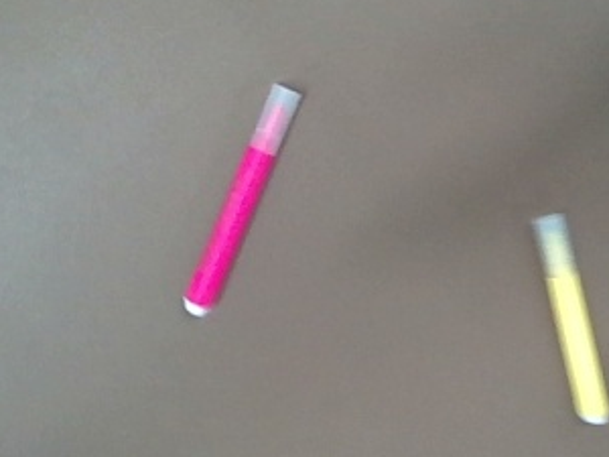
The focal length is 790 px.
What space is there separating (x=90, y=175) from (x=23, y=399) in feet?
0.443

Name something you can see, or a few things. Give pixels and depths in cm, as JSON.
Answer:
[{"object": "yellow pen", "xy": [573, 319], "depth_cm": 44.7}, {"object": "magenta pen", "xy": [240, 208], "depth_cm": 43.4}]

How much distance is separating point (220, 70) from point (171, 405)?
192mm

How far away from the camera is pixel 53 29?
1.383 feet

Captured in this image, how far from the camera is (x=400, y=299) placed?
45.0 cm

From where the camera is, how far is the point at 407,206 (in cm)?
43.9

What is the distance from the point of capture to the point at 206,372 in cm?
45.8

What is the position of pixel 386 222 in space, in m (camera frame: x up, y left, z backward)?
(0.003, -0.047, -0.441)

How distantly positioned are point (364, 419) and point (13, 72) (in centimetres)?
27.1

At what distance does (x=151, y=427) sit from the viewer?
46.5 cm

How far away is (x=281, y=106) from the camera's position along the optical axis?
42.3 centimetres

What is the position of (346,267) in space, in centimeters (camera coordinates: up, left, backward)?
(-2.2, -2.4, -44.6)

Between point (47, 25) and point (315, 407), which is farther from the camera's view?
point (315, 407)

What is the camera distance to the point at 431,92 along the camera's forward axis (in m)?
0.427

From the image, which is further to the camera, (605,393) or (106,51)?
(605,393)

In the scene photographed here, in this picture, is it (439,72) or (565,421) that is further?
(565,421)

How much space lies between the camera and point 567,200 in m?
0.438

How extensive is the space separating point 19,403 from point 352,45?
27.4cm
